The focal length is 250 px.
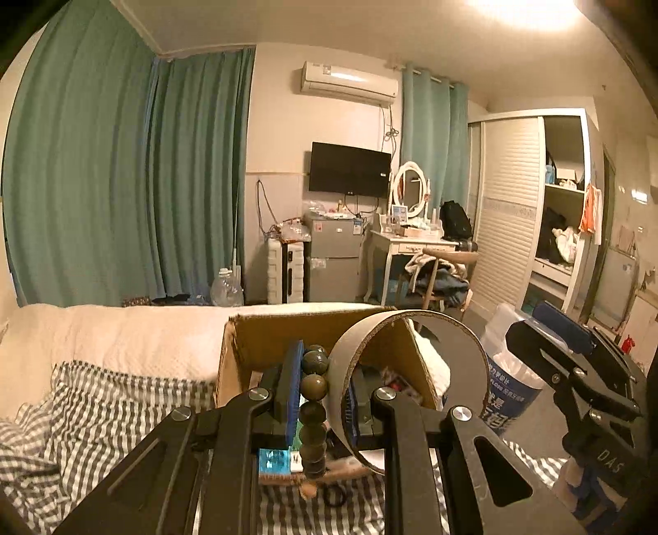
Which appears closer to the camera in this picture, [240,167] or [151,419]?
[151,419]

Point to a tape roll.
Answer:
(411,325)

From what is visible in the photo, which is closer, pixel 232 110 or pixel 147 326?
pixel 147 326

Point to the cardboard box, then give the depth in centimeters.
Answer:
[263, 342], 36.4 centimeters

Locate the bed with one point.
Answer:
(103, 395)

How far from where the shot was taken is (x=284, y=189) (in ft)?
6.439

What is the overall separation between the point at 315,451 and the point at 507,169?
2.437m

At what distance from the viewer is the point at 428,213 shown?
2154mm

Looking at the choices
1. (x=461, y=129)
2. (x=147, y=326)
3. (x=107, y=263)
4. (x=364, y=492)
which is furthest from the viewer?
(x=461, y=129)

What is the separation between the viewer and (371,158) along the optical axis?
76.20 inches

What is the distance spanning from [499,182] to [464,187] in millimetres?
436

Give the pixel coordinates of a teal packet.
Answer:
(272, 461)

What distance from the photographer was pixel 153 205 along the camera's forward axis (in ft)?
5.684

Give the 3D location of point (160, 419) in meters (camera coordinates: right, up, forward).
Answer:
(-0.243, -0.212, 0.289)

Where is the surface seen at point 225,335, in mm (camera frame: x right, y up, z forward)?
(-121, -71, 305)

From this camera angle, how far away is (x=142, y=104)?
128.8 centimetres

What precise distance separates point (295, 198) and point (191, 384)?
6.083ft

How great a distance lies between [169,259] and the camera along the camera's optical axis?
75.69 inches

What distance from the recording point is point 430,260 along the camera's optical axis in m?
1.548

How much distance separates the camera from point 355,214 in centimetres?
209.9

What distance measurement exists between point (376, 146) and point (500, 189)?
1.181 meters
